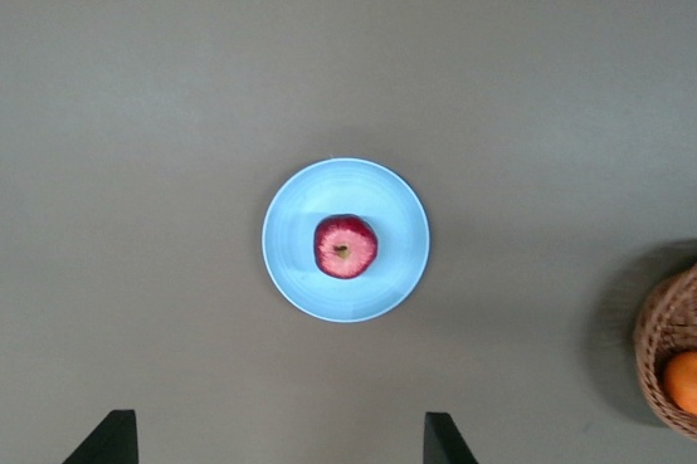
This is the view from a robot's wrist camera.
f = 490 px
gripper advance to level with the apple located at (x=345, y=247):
37 cm.
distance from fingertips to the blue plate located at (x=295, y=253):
45 cm.
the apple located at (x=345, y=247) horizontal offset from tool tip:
5 cm to the right.
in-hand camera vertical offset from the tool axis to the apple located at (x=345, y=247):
4 cm up.
